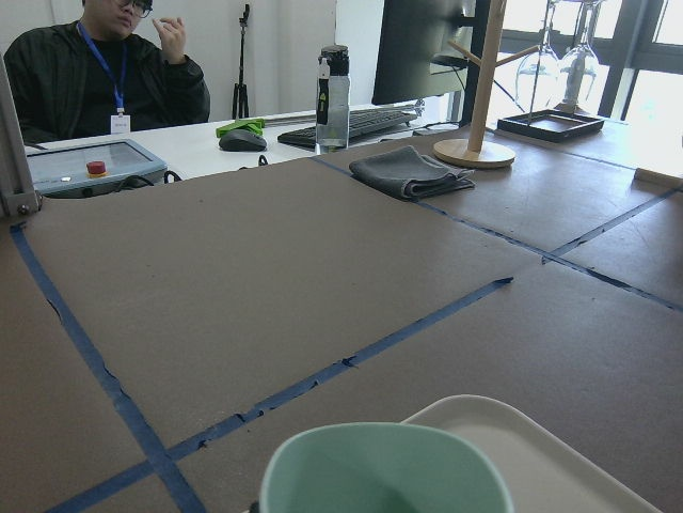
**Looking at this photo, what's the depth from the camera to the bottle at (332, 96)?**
approximately 982mm

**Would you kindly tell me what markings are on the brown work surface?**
It is marked with crossing lines of blue tape.

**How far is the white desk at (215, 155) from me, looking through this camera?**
approximately 1094mm

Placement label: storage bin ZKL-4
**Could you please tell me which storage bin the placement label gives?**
Storage bin ZKL-4

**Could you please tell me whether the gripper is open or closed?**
I can't tell, because the gripper's fingers aren't clearly visible in the photo.

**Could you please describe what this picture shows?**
A brown work surface marked with tape holds a folded cloth, a wooden stand and a pale tray, with a light green container in front and a person sitting at a desk with a computer behind.

